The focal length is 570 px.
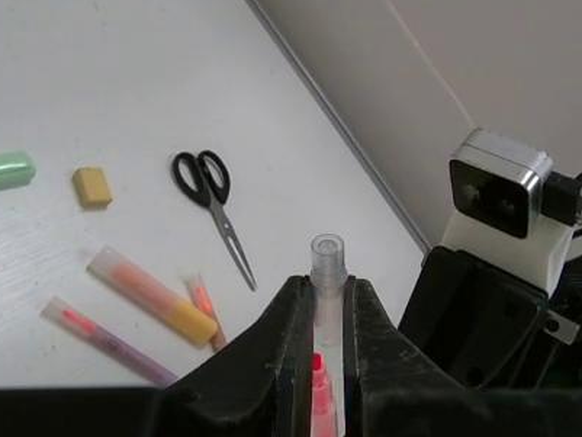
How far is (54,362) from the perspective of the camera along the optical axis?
426 millimetres

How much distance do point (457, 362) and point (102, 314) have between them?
12.28 inches

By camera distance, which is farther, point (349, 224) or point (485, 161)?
point (349, 224)

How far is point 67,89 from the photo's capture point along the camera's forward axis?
1.815 feet

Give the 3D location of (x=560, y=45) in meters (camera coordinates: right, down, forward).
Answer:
(0.343, -0.220, 0.688)

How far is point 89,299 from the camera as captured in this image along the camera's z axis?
1.529 ft

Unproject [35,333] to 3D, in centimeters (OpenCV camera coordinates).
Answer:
(-18.3, 8.3, 42.9)

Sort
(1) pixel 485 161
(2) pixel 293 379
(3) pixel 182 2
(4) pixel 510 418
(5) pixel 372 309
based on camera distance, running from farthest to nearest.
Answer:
(3) pixel 182 2, (1) pixel 485 161, (5) pixel 372 309, (2) pixel 293 379, (4) pixel 510 418

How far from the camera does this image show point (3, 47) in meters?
0.531

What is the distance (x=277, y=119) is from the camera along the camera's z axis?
0.743 meters

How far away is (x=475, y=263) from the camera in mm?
255

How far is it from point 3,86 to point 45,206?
0.117 metres

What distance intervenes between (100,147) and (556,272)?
1.397 feet

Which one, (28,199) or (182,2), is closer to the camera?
(28,199)

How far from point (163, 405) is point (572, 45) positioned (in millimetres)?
772

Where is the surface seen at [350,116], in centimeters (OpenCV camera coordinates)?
(9.4, -15.8, 88.0)

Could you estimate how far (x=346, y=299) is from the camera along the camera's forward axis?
0.124 metres

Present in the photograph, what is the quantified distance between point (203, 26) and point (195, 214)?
286 millimetres

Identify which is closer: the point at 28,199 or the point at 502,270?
the point at 502,270

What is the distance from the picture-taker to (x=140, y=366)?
460 millimetres

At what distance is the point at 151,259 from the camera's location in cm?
52.1

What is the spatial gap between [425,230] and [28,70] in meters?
0.582

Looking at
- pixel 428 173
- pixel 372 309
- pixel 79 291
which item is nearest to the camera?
pixel 372 309
